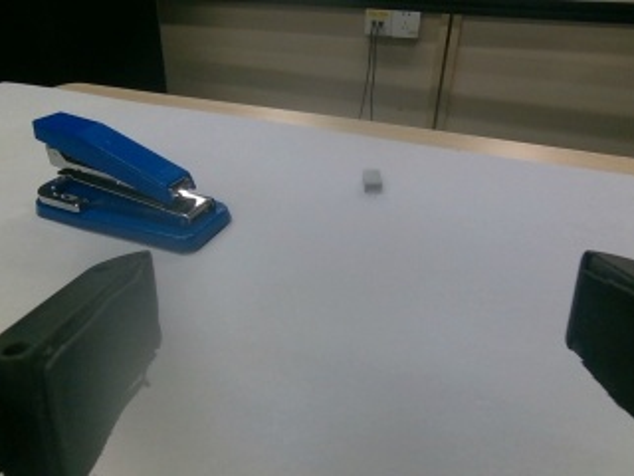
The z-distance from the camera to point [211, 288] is 0.233 m.
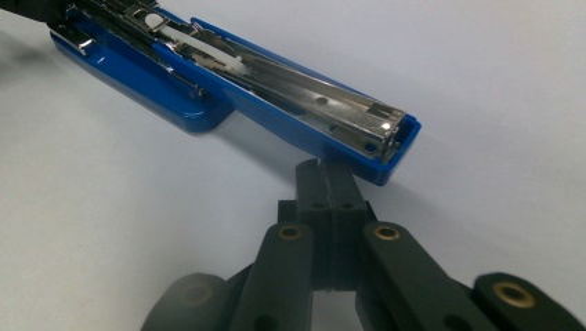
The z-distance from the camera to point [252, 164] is 0.134 m.
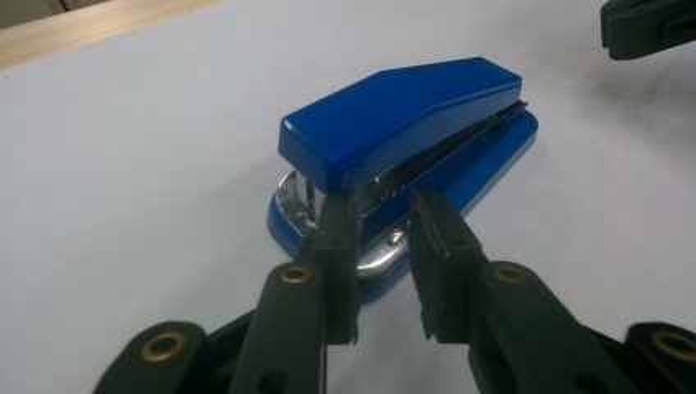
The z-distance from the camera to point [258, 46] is 0.220 m.
